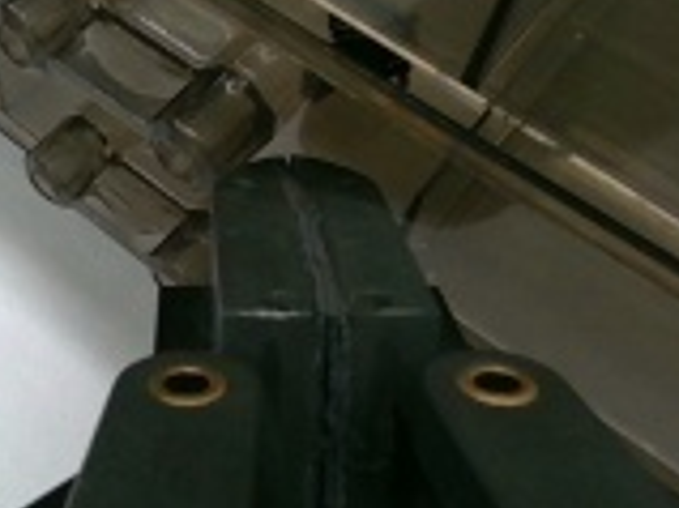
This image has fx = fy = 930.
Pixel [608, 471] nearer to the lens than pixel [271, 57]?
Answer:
Yes
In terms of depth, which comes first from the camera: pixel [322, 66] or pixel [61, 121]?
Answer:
pixel [322, 66]
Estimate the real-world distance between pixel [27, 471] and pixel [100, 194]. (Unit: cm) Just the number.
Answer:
4.2
